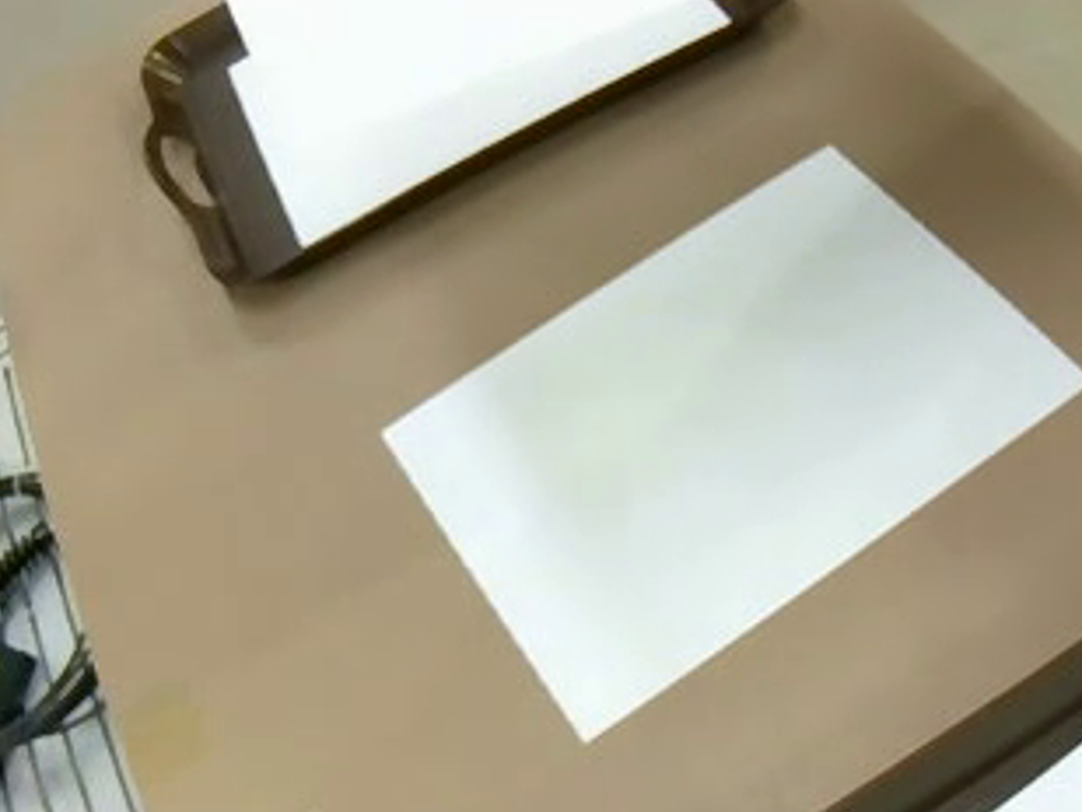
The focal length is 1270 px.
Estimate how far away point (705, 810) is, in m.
0.528
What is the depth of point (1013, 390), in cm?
60.1
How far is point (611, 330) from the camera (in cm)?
65.8
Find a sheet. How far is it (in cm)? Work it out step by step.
Position in the image: (751, 404)
Edge pixels: (484, 588), (954, 257)
Size in the image = sqrt((954 - 484)^2 + (588 - 257)^2) = 575 px
Real size: about 29.3 cm
Depth = focal length * real size / size in the image = 1270 * 29.3 / 575 = 64.7 cm
